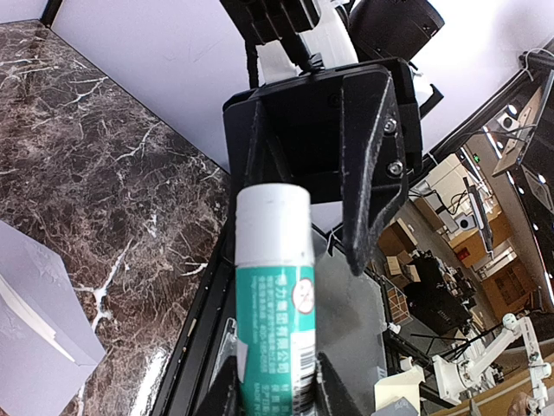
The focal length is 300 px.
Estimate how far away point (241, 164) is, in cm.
11.5
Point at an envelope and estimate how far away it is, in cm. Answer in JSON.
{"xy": [50, 348], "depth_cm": 21.8}
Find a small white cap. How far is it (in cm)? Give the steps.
Pixel: (273, 221)
Edge pixels: (271, 183), (275, 265)
Size in the image = sqrt((275 - 271)**2 + (265 - 183)**2) = 82 px
Actual size ~ 2.3 cm
Distance from the camera = focal length * actual size / size in the image = 300 * 2.3 / 82 = 8.4 cm
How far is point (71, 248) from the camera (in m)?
0.306
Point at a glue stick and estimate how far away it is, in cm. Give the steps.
Pixel: (273, 255)
Edge pixels: (236, 300), (313, 299)
Size in the image = sqrt((313 - 236)**2 + (300 - 299)**2) = 77 px
Actual size ~ 2.1 cm
Distance from the camera = focal length * actual size / size in the image = 300 * 2.1 / 77 = 8.2 cm
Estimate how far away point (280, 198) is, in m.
0.083
